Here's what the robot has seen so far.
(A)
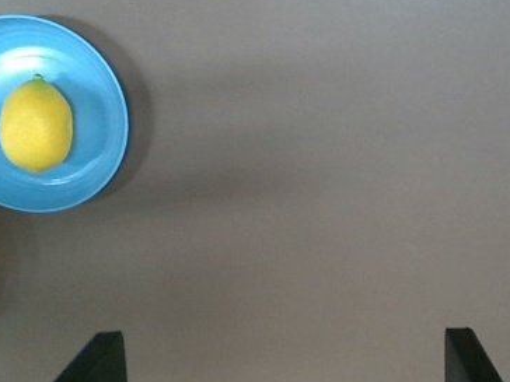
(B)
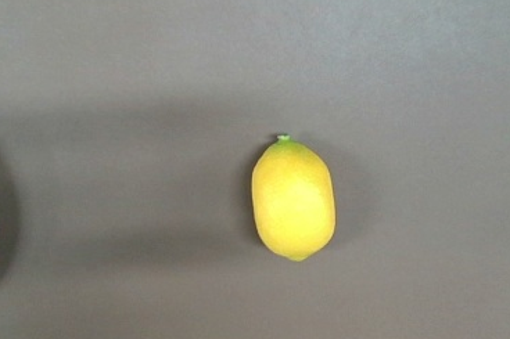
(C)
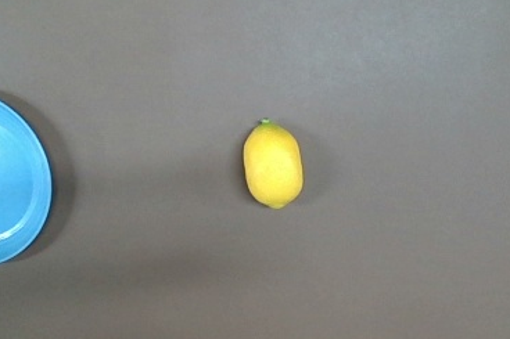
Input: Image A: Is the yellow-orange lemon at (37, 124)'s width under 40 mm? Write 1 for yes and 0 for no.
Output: 0
